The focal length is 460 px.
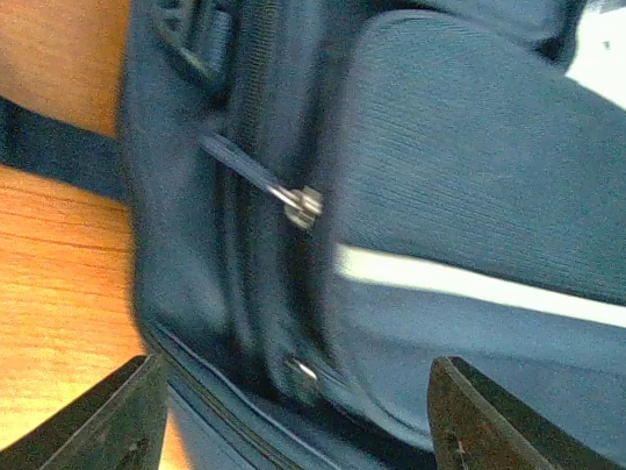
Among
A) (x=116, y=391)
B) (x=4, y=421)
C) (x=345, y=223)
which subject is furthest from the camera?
(x=4, y=421)

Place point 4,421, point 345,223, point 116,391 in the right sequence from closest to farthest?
point 116,391
point 345,223
point 4,421

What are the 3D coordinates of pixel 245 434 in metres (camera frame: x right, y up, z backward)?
(-0.021, -0.063, -0.145)

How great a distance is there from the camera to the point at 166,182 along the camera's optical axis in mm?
144

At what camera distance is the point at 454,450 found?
0.293ft

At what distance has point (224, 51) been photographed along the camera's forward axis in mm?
153

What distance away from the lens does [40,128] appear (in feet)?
0.57

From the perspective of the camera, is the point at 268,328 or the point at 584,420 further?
the point at 584,420

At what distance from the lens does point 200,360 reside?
0.15 metres

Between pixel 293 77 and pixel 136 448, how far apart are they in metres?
0.11

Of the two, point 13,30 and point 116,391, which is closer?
point 116,391

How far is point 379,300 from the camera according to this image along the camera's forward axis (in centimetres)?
14.0

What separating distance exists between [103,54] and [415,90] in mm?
136

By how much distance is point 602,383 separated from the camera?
0.644 feet

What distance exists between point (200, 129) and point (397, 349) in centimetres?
9.5

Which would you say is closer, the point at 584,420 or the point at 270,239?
the point at 270,239

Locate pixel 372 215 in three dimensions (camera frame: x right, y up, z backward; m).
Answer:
(0.018, 0.006, -0.137)

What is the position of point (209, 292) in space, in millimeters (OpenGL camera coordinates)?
(-34, -19, -149)

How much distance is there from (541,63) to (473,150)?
0.197 ft

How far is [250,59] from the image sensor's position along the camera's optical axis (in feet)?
0.49

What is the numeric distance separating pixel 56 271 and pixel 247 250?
0.09 m

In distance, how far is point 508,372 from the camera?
167mm

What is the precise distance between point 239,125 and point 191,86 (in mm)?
24
